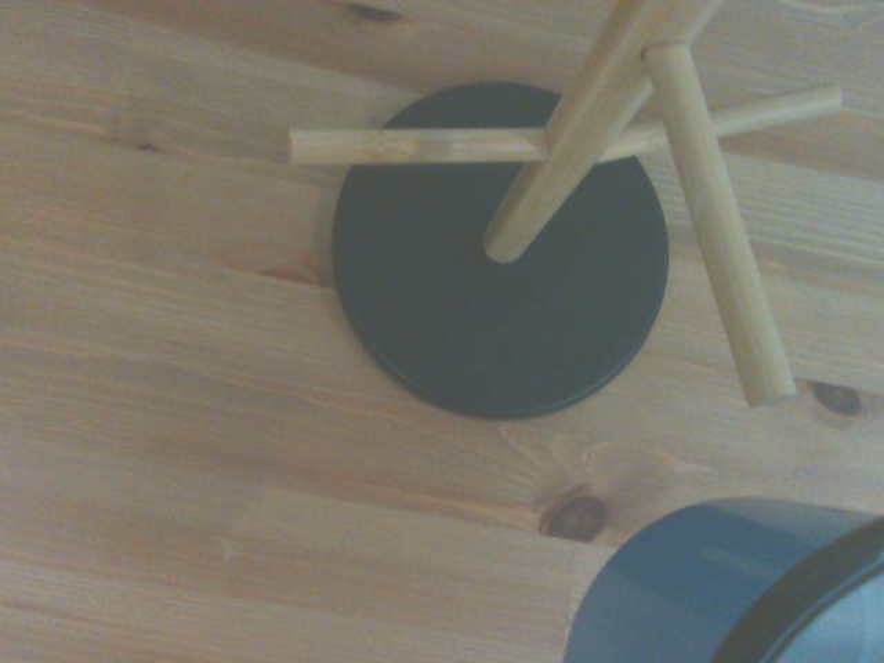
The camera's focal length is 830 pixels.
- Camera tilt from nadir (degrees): 12
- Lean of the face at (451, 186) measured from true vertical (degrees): 87
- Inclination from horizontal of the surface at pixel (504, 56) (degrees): 0
